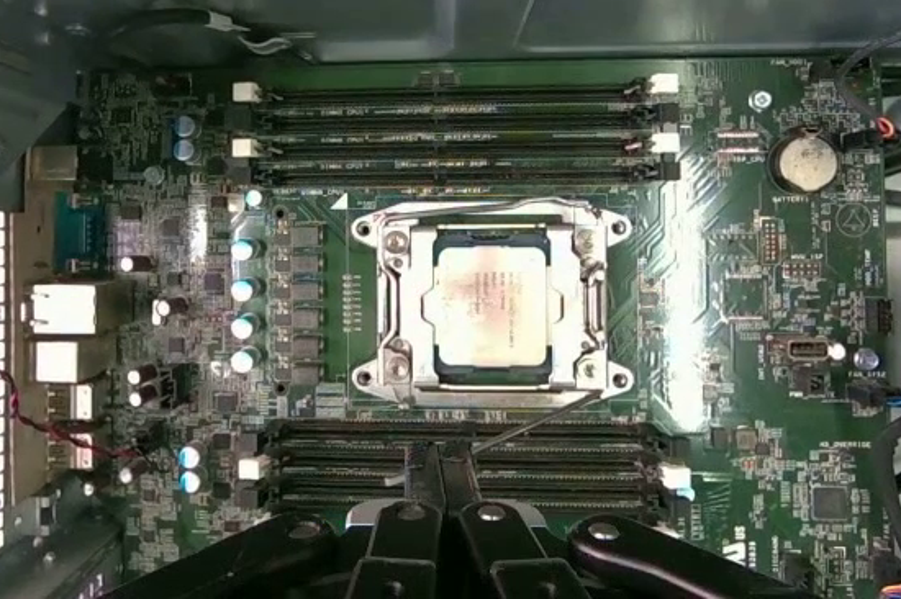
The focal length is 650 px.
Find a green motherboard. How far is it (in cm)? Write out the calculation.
Location: (716, 197)
Edge pixels: (125, 327), (888, 327)
Size in the image = 888 − 125 = 763 px
True size ≈ 28.2 cm
Distance from the camera = focal length × true size / size in the image = 650 × 28.2 / 763 = 24.0 cm
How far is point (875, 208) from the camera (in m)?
0.23
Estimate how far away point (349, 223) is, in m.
0.25
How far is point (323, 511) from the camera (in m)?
0.24
